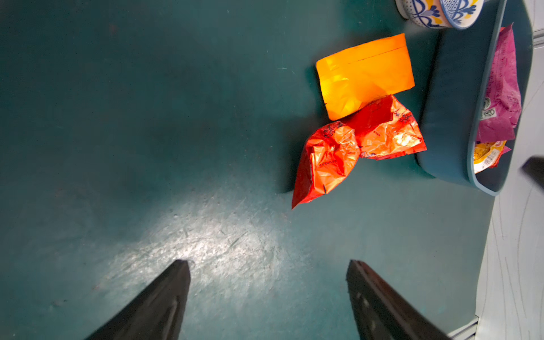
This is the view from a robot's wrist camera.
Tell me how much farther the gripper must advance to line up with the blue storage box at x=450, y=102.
Something like 18.7 centimetres.

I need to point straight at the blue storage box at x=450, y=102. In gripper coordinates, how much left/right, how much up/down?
Move 22.9 centimetres to the right and 4.6 centimetres up.

